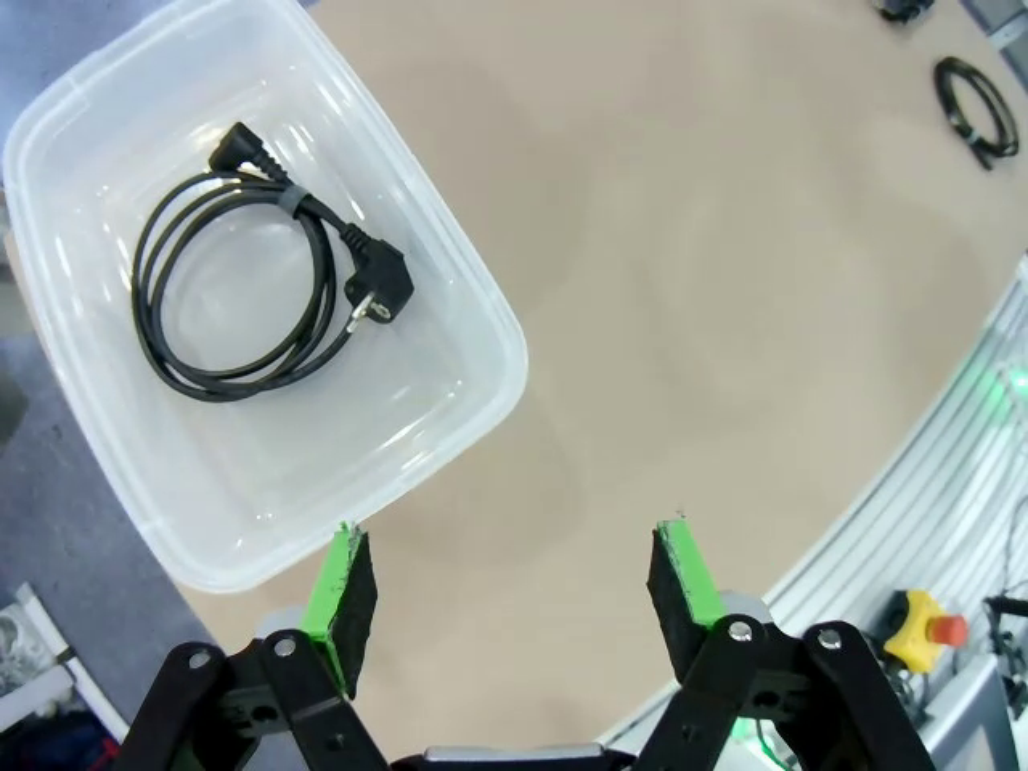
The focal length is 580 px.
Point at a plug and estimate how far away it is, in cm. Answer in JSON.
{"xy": [379, 277], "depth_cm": 33.6}
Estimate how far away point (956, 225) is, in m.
0.470
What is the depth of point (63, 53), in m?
1.201
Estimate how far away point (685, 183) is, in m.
0.420
